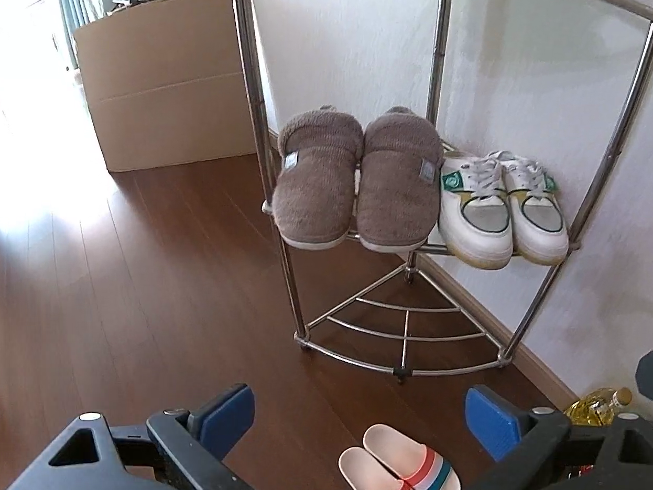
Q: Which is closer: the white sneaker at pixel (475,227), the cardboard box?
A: The white sneaker, it seems.
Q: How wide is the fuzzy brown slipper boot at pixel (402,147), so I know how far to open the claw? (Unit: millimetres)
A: I'd say 106 mm.
